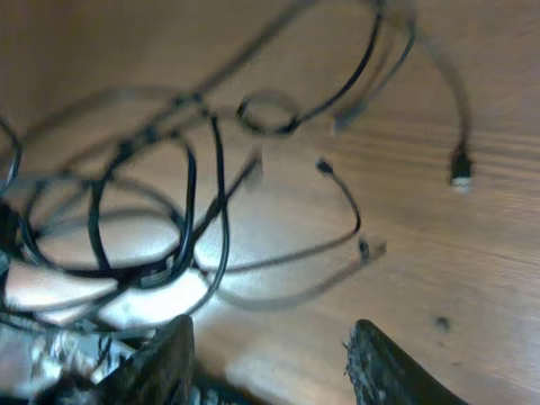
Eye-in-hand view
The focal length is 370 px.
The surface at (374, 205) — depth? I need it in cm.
36.8 cm
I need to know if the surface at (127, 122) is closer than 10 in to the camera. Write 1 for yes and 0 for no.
0
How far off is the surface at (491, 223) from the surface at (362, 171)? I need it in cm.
12.4 cm
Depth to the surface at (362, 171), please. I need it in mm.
372 mm
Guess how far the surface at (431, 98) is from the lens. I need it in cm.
33.2 cm
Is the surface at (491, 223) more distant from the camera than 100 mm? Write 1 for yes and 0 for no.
1
